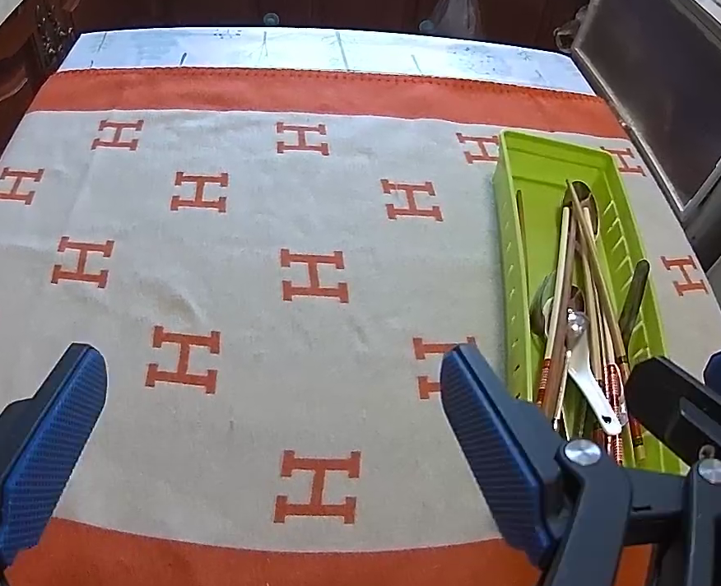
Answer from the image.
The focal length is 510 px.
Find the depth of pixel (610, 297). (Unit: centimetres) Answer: 38.5
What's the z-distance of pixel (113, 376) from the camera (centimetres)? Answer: 29.5
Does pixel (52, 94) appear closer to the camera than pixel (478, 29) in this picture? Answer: yes
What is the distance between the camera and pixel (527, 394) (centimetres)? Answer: 28.5
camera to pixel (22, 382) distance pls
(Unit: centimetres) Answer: 27.9
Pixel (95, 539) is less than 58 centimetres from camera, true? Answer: yes
